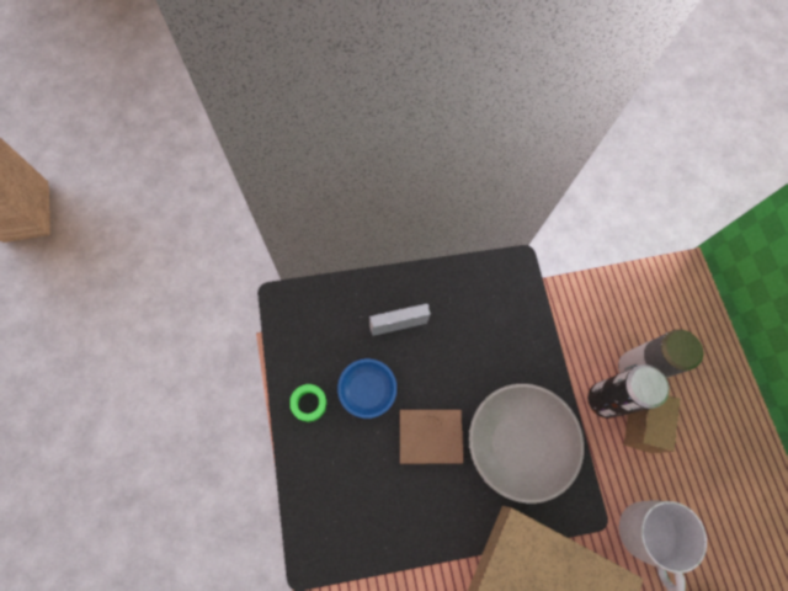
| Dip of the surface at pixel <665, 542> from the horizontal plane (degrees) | 0 deg |
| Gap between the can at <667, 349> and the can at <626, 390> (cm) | 1.6 cm |
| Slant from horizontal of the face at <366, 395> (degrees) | 0 deg |
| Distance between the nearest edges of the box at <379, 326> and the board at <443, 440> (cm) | 11.5 cm |
